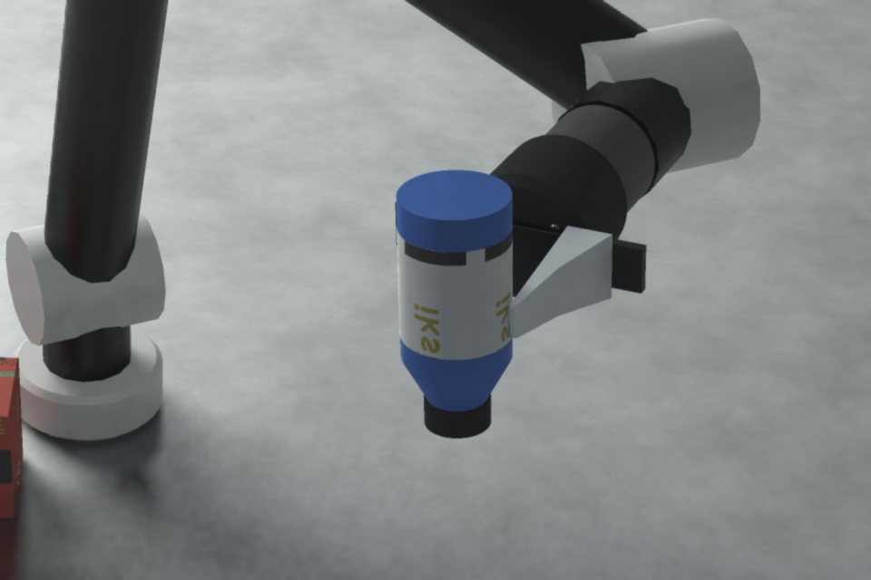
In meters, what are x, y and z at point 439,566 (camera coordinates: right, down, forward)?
(0.002, 0.169, 1.502)

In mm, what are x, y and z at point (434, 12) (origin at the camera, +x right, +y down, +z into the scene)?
(-1, -142, 1258)

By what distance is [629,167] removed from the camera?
1169 millimetres

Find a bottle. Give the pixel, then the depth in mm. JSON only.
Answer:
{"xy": [455, 294], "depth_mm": 1038}

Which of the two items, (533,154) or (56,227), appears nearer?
(533,154)

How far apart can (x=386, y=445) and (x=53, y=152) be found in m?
0.30

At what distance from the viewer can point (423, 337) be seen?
3.457ft

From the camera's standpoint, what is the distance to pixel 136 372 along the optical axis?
1596 mm

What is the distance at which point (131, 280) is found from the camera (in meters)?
1.55

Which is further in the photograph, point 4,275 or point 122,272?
point 4,275

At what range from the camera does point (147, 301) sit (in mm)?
1560

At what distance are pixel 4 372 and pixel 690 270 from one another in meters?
0.54

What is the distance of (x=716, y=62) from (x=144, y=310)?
47.8cm

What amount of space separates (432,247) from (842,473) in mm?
648

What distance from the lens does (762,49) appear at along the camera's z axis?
6.916ft

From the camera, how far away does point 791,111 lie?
201.8cm

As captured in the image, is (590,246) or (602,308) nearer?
(590,246)

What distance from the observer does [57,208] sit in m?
1.50
